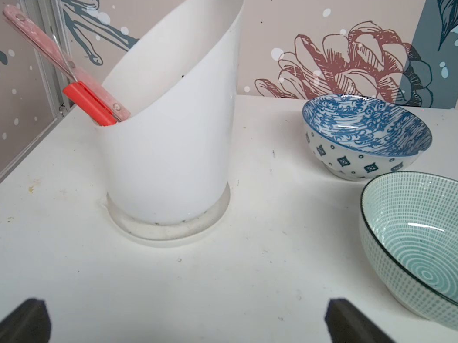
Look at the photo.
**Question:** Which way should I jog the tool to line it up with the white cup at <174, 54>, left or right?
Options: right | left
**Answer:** left

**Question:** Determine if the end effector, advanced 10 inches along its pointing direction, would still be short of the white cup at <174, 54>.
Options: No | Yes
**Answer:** No

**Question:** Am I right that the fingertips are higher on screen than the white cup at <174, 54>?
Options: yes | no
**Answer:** no

